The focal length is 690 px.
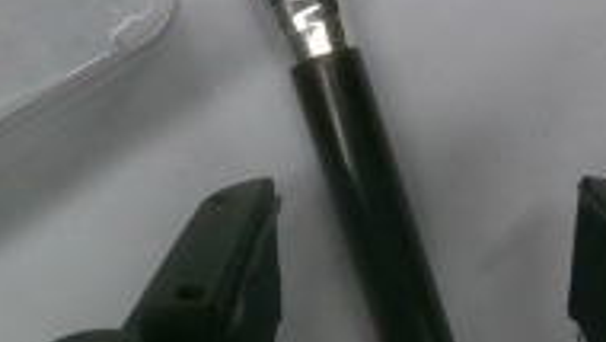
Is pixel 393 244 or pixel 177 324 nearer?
pixel 177 324

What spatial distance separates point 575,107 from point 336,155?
0.043 metres

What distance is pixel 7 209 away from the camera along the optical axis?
11.7 cm

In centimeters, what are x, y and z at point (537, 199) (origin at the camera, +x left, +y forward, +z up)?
(-4.1, 11.6, -0.5)

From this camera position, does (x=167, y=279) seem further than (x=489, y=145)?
No

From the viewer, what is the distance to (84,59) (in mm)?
116

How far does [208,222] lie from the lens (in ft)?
0.284

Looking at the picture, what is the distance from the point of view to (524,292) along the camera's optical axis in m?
0.117

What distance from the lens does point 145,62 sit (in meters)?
0.116

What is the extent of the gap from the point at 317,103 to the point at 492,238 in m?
0.039

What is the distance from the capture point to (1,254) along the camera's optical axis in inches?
4.63

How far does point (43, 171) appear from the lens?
0.384 ft

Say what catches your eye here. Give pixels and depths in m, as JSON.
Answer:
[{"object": "thick black-handled brush", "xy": [387, 270], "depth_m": 0.107}]

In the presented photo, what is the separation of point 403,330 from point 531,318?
2.6cm

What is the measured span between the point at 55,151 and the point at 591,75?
91 millimetres

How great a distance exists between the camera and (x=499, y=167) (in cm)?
11.6

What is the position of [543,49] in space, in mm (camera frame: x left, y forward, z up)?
(-41, 115, 21)
